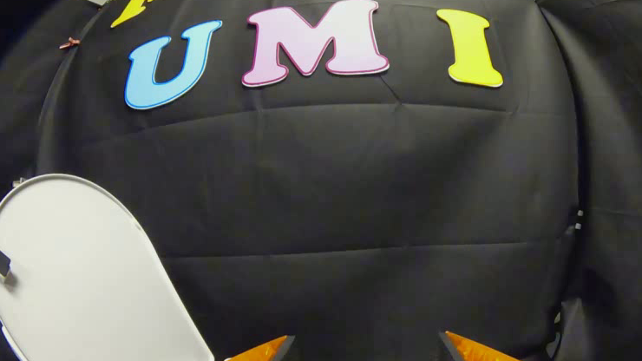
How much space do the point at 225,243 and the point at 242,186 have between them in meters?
0.166

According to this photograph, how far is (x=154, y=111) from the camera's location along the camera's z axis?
0.690 m

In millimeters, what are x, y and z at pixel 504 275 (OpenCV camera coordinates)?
(493, 281, 611)

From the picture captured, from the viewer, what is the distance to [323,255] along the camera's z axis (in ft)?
2.123

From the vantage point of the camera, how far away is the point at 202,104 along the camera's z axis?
2.257 feet

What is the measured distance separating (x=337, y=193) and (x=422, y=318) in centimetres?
43.5

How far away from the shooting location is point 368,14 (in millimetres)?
662

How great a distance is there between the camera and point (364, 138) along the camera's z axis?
0.656 metres

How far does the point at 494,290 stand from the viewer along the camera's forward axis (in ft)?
2.006

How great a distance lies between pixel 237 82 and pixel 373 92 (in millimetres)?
347

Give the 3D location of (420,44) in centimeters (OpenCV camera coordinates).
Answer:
(24.0, -43.1, 65.1)

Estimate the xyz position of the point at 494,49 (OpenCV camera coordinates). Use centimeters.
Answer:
(46.3, -47.0, 63.2)

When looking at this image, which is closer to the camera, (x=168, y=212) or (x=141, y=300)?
(x=141, y=300)

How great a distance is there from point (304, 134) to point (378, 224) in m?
0.299

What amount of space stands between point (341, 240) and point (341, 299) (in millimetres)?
173

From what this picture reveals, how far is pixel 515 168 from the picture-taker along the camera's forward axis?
0.619 metres

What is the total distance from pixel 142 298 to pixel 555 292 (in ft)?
3.583

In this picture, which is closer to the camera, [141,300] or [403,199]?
[141,300]

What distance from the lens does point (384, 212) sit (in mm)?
644

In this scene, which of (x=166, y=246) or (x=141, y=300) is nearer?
(x=141, y=300)

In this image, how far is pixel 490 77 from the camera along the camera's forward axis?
635mm
